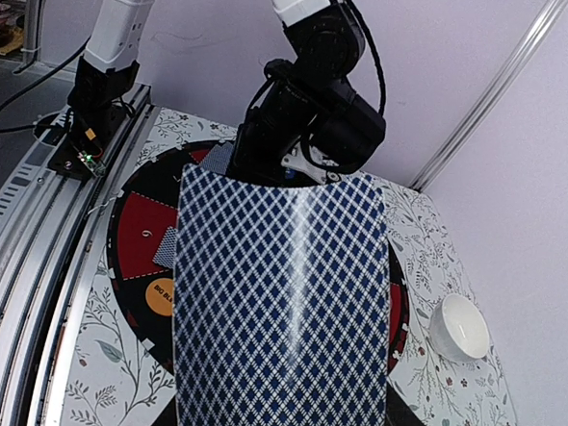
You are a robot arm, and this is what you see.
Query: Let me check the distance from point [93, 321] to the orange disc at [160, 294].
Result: 0.084 m.
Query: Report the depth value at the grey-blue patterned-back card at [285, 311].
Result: 0.071 m.
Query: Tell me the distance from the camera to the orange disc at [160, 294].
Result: 0.348 m.
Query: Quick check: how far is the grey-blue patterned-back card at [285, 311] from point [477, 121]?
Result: 0.839 m.
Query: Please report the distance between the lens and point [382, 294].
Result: 0.075 m.
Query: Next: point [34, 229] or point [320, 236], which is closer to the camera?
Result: Point [320, 236].
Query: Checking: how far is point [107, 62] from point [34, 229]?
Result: 0.226 m.
